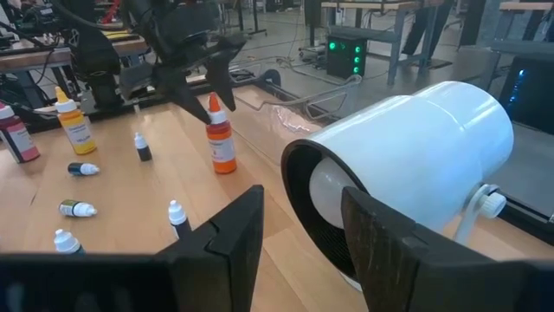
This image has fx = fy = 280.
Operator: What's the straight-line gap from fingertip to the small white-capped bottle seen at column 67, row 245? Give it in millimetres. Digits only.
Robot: 272
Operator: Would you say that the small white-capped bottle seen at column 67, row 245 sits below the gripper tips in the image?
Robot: yes
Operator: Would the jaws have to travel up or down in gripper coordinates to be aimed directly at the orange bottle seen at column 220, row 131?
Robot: down
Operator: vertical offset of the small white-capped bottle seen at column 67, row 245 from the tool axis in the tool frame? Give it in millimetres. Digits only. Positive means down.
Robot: 119
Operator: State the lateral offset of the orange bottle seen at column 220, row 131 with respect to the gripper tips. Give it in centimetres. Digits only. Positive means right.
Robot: -8.7
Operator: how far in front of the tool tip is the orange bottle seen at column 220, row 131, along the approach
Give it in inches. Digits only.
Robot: 10.9
